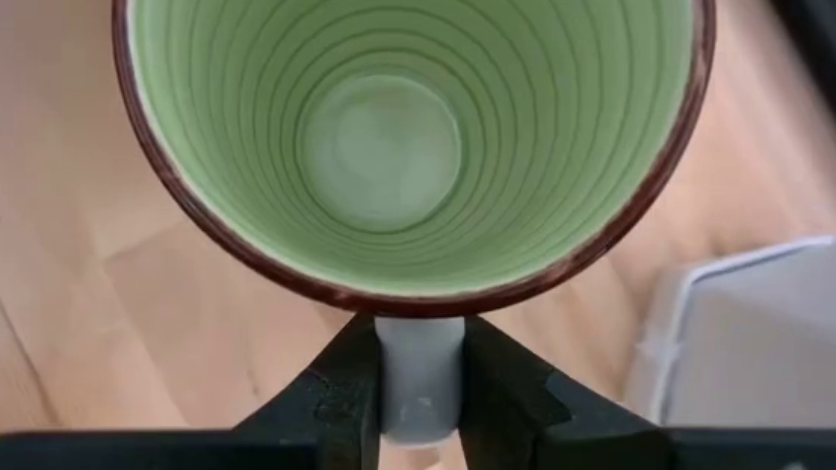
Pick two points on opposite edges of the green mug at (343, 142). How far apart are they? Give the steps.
True span ≈ 8.0 cm
Edges: (141, 142), (685, 142)
Span in the image = 685 - 141 = 544 px
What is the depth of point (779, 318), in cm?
21.9
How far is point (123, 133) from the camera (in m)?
0.223
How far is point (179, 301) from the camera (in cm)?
22.0
